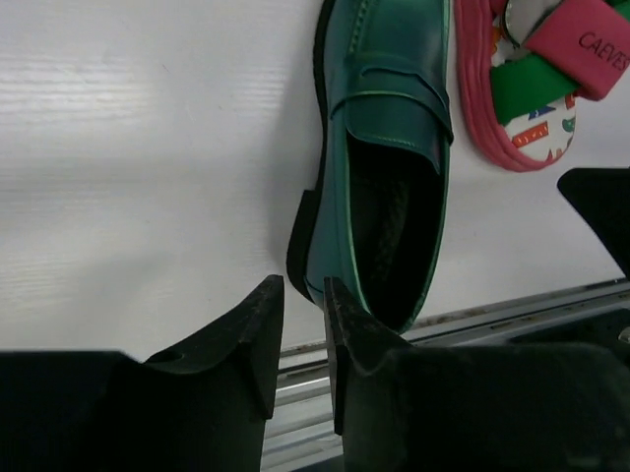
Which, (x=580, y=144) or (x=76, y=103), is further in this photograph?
(x=580, y=144)

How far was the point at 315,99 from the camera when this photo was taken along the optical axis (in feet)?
0.934

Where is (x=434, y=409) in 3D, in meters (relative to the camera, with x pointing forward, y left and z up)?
(0.032, -0.010, -0.014)

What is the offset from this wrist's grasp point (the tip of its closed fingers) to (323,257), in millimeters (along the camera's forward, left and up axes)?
(98, -9, 6)

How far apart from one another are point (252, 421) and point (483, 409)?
7.8cm

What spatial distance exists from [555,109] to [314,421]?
350 millimetres

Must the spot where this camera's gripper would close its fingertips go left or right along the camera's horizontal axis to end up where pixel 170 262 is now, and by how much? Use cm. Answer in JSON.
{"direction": "left", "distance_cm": 9.8}

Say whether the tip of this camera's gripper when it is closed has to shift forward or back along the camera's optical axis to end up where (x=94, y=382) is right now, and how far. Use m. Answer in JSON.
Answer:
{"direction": "back", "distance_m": 0.114}

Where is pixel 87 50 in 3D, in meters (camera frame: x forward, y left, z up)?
(0.226, 0.137, 0.113)

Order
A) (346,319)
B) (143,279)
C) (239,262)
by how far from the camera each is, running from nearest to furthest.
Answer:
(346,319) → (143,279) → (239,262)

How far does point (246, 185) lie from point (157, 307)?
108 mm

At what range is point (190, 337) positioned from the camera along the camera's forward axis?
0.088m

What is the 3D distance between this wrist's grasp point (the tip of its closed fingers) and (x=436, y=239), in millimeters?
130

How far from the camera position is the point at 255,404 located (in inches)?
3.94

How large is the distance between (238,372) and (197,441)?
2.0 cm

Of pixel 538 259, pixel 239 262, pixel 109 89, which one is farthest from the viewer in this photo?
pixel 538 259

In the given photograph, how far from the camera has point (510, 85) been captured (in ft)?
0.965

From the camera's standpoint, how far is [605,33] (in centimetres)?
26.0

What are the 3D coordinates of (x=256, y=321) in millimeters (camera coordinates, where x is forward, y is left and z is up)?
(99, 16, -21)

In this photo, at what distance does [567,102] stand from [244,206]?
0.294m

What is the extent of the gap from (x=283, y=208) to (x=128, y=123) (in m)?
0.119

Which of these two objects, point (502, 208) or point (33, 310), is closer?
point (33, 310)

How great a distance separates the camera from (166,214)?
26.4 centimetres

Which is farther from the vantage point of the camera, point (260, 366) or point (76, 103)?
point (76, 103)

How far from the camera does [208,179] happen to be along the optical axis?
0.269 meters

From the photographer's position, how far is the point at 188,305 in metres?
0.283

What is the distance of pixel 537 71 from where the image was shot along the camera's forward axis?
28.3 cm
